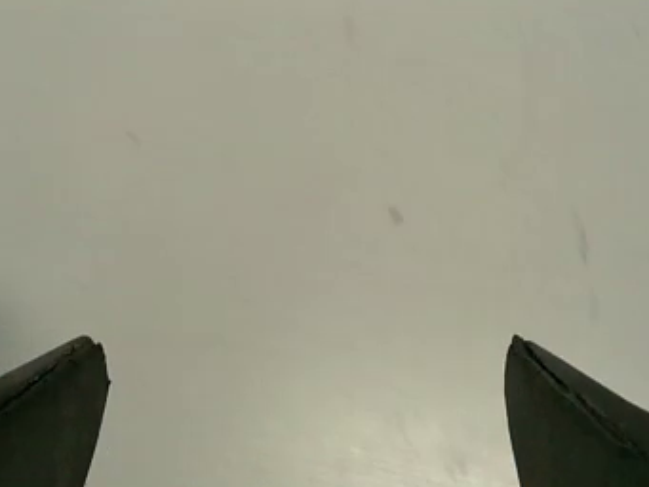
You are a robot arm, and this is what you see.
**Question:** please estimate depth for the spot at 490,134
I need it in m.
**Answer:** It's about 0.486 m away.

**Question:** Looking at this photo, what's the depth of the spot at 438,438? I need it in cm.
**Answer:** About 39.7 cm from the camera.

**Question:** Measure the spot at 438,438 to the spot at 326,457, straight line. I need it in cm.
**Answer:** Estimated: 6.3 cm.

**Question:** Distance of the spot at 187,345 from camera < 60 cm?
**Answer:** Yes

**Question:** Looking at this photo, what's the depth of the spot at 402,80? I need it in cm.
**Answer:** Maybe 52.5 cm.

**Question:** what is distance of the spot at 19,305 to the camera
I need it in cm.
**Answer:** Depth: 50.7 cm.

